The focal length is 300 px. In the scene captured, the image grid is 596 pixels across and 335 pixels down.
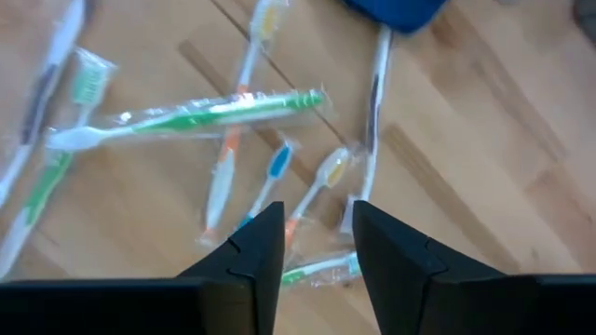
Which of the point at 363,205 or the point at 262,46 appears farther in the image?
the point at 262,46

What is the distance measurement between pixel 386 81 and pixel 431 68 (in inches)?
1.59

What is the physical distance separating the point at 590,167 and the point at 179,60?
362mm

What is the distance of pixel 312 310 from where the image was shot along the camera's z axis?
25.1 centimetres

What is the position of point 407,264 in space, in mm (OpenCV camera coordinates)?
(24, 22, 66)

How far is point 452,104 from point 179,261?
25.4 cm

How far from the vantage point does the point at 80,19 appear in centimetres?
21.0

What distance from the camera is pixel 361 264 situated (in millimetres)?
97

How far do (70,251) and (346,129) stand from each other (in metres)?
0.230

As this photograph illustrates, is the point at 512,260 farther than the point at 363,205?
Yes

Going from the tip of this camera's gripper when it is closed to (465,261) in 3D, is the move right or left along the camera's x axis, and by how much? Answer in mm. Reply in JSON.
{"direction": "right", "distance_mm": 25}

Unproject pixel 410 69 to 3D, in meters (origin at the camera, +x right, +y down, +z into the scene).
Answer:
(0.092, -0.077, 0.243)

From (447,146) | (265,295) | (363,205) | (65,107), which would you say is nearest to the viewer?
(265,295)

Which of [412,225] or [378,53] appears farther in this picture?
[412,225]

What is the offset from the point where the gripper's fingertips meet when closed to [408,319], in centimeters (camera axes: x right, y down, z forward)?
(1.4, 1.6, -4.2)

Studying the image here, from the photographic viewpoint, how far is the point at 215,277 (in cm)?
5.8

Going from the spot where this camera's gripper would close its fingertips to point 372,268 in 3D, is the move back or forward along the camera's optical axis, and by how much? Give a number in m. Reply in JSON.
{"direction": "back", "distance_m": 0.023}

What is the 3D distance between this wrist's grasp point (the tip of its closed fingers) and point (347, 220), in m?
0.138

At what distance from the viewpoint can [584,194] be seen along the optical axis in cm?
27.1

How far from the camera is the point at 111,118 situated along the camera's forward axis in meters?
0.220

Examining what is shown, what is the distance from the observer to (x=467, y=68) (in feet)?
0.816

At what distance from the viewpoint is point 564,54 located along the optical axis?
0.845 feet

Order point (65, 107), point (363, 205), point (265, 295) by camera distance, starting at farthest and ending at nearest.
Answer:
point (65, 107)
point (363, 205)
point (265, 295)

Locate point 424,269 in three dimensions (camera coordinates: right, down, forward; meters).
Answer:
(0.026, 0.021, 0.061)

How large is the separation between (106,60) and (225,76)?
84 millimetres

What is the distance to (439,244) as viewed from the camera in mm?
72

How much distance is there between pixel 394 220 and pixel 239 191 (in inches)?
6.45
